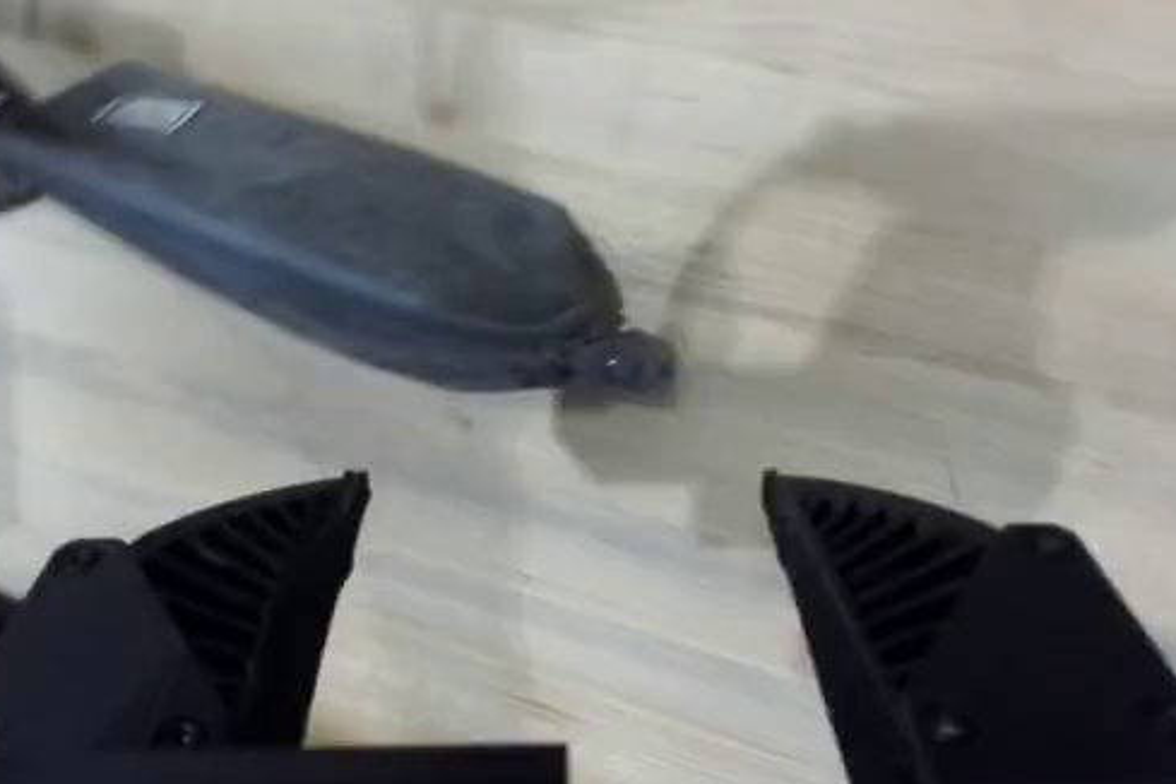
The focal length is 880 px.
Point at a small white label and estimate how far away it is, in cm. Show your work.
Position in the image: (143, 111)
Edges: (102, 109), (191, 117)
Apparent span = √((191 − 102)² + (117 − 109)²) = 89 px
Actual span ≈ 3.3 cm
Distance from the camera = focal length × actual span / apparent span = 880 × 3.3 / 89 = 32.6 cm
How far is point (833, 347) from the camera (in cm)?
34.4
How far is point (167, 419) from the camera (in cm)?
42.8
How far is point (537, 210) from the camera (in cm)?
34.6
